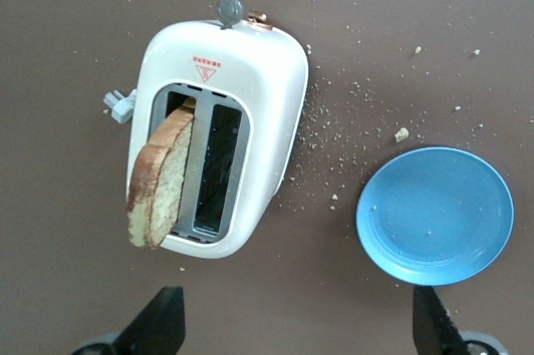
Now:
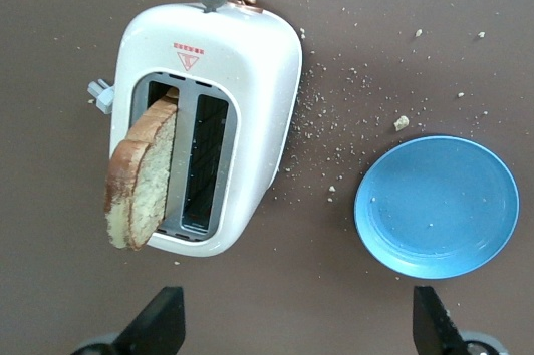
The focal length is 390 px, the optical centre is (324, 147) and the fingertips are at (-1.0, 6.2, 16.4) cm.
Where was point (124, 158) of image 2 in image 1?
[147, 161]
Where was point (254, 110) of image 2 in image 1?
[265, 120]
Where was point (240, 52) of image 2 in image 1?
[254, 66]
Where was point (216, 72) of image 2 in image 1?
[231, 84]
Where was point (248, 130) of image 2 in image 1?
[259, 138]
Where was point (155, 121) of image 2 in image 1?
[174, 128]
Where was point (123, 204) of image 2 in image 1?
[145, 203]
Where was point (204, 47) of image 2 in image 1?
[221, 61]
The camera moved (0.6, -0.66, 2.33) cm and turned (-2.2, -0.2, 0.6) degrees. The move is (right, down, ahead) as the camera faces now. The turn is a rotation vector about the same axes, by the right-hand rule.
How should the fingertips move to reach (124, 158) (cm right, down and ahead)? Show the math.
Match in image 1: (147, 161)
Lens distortion: small
Without the rotation = (147, 161) rotated by (2.2, 0.2, -0.6) degrees = (149, 148)
Parallax in x = 149 - 124 = 25 px
Pixels from centre = 149 - 324 = -175 px
Depth = (focal length × move right - pixels from centre × move ahead) / parallax = (390 × 0.6 - (-175) × 2.33) / 25 = (234 - (-407.75)) / 25 = 641.75 / 25 = 25.7 cm
Right of the camera = (x - centre x) × depth / focal length = (124 - 324) × 25.7 / 390 = -13.2 cm
Down from the camera = (y - centre y) × depth / focal length = (158 - 147) × 25.7 / 390 = 0.7 cm
From the fingertips = (right, down, depth) - fingertips = (-13.2, 0.7, 25.7) - (-1.0, 6.2, 16.4) = (-12.2, -5.5, 9.3) cm
Between the fingers? no
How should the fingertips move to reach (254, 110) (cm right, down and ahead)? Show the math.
Match in image 1: (265, 120)
Lens distortion: small
Without the rotation = (265, 120) rotated by (2.2, 0.2, -0.6) degrees = (266, 106)
Parallax in x = 266 - 254 = 12 px
Pixels from centre = 266 - 324 = -58 px
Depth = (focal length × move right - pixels from centre × move ahead) / parallax = (390 × 0.6 - (-58) × 2.33) / 12 = (234 - (-135.14)) / 12 = 369.14 / 12 = 30.8 cm
Right of the camera = (x - centre x) × depth / focal length = (254 - 324) × 30.8 / 390 = -5.5 cm
Down from the camera = (y - centre y) × depth / focal length = (110 - 147) × 30.8 / 390 = -2.9 cm
From the fingertips = (right, down, depth) - fingertips = (-5.5, -2.9, 30.8) - (-1.0, 6.2, 16.4) = (-4.5, -9.1, 14.4) cm
Between the fingers? no
